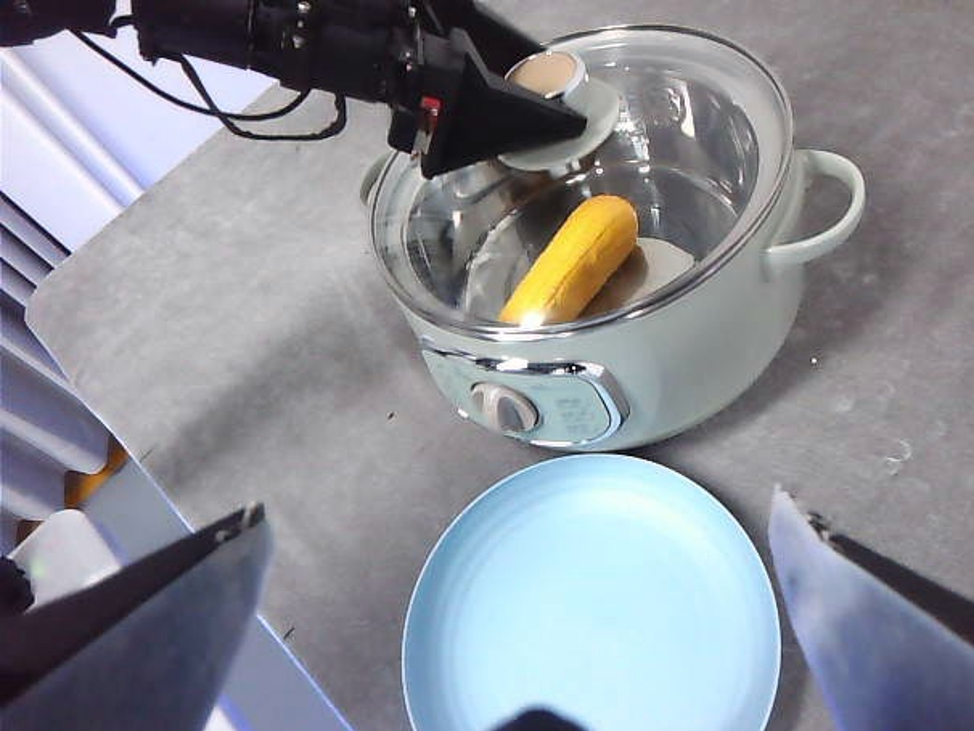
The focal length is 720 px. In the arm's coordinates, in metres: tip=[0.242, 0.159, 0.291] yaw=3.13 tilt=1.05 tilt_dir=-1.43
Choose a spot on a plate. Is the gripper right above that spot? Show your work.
Plate: pixel (595, 625)
Where the gripper would land: below the image
Offset right in the image ≈ -0.030 m
Offset up in the image ≈ 0.076 m
Image right, in the arm's axes = (cos(yaw), sin(yaw)) = (cos(3.13), sin(3.13)) = (-1.000, 0.012)
Image up, in the arm's axes = (-sin(yaw), cos(yaw)) = (-0.012, -1.000)
Move = offset right × image right + offset up × image up = -0.030 × (-1.000, 0.012) + 0.076 × (-0.012, -1.000) = (0.029, -0.076) m
New position = tip + move = (0.242, 0.159) + (0.029, -0.076) = (0.271, 0.083) m
Distance to move = √(0.029² + (-0.076)²) = 0.081 m
Lined up (within 0.02 m)? 0.081 ≥ 0.02, so no
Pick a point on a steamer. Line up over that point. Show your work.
Steamer: pixel (706, 355)
Where the gripper would land: below the image
Offset right in the image ≈ 0.049 m
Offset up in the image ≈ 0.182 m
Image right, in the arm's axes = (cos(yaw), sin(yaw)) = (cos(3.13), sin(3.13)) = (-1.000, 0.012)
Image up, in the arm's axes = (-sin(yaw), cos(yaw)) = (-0.012, -1.000)
Move = offset right × image right + offset up × image up = 0.049 × (-1.000, 0.012) + 0.182 × (-0.012, -1.000) = (-0.051, -0.181) m
New position = tip + move = (0.242, 0.159) + (-0.051, -0.181) = (0.191, -0.022) m
Distance to move = √((-0.051)² + (-0.181)²) = 0.188 m
Lined up before moving (within 0.02 m)? 0.188 ≥ 0.02, so no
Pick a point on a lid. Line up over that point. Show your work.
Lid: pixel (706, 145)
Where the gripper would land: below the image
Offset right in the image ≈ 0.071 m
Offset up in the image ≈ 0.330 m
Image right, in the arm's axes = (cos(yaw), sin(yaw)) = (cos(3.13), sin(3.13)) = (-1.000, 0.012)
Image up, in the arm's axes = (-sin(yaw), cos(yaw)) = (-0.012, -1.000)
Move = offset right × image right + offset up × image up = 0.071 × (-1.000, 0.012) + 0.330 × (-0.012, -1.000) = (-0.075, -0.329) m
New position = tip + move = (0.242, 0.159) + (-0.075, -0.329) = (0.167, -0.170) m
Distance to move = √((-0.075)² + (-0.329)²) = 0.337 m
Lined up before moving (within 0.02 m)? 0.337 ≥ 0.02, so no
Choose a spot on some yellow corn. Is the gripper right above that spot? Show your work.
Yellow corn: pixel (572, 259)
Where the gripper would land: below the image
Offset right in the image ≈ -0.017 m
Offset up in the image ≈ 0.268 m
Image right, in the arm's axes = (cos(yaw), sin(yaw)) = (cos(3.13), sin(3.13)) = (-1.000, 0.012)
Image up, in the arm's axes = (-sin(yaw), cos(yaw)) = (-0.012, -1.000)
Move = offset right × image right + offset up × image up = -0.017 × (-1.000, 0.012) + 0.268 × (-0.012, -1.000) = (0.014, -0.268) m
New position = tip + move = (0.242, 0.159) + (0.014, -0.268) = (0.256, -0.109) m
Distance to move = √(0.014² + (-0.268)²) = 0.268 m
Lined up (within 0.02 m)? 0.268 ≥ 0.02, so no
